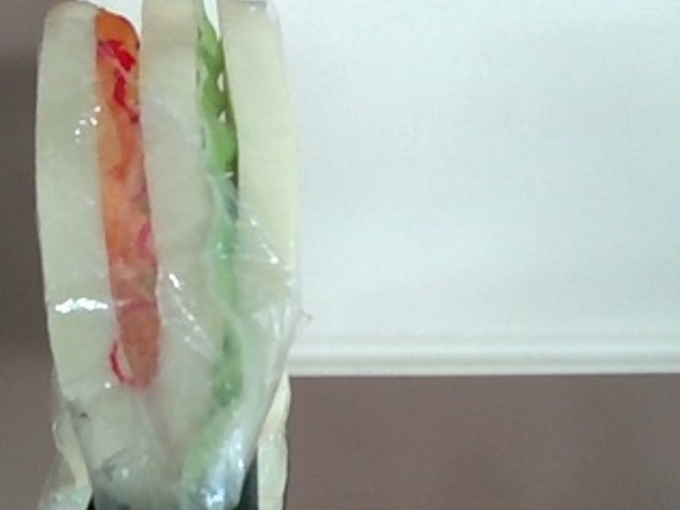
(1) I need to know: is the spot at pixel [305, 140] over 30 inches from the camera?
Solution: No.
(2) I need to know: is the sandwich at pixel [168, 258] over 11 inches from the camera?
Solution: No.
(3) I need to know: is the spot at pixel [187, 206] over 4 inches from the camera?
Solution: Yes.
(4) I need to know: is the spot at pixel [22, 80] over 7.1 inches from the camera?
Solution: Yes.
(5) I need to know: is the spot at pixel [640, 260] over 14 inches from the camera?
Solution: Yes.
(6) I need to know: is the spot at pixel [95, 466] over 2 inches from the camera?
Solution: Yes.
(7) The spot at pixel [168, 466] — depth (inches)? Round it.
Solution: Roughly 5 inches.
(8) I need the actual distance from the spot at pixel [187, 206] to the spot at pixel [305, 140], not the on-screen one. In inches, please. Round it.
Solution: Roughly 11 inches.
